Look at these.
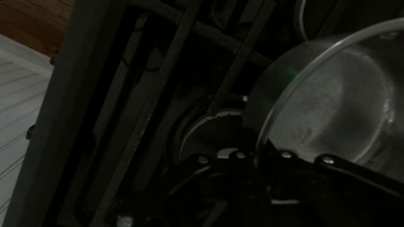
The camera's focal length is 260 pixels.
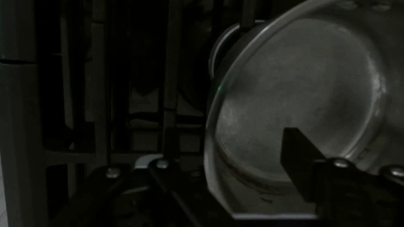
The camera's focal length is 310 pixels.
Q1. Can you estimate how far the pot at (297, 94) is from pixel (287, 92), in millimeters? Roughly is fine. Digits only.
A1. 8

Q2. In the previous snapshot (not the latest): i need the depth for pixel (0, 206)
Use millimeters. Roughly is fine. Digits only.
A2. 425

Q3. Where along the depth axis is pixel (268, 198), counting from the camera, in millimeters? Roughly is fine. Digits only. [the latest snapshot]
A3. 237

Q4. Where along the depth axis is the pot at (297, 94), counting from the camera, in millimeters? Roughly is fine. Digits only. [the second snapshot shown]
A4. 239

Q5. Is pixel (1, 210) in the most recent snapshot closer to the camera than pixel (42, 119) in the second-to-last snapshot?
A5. no

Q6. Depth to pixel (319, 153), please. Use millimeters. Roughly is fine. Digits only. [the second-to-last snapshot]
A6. 228

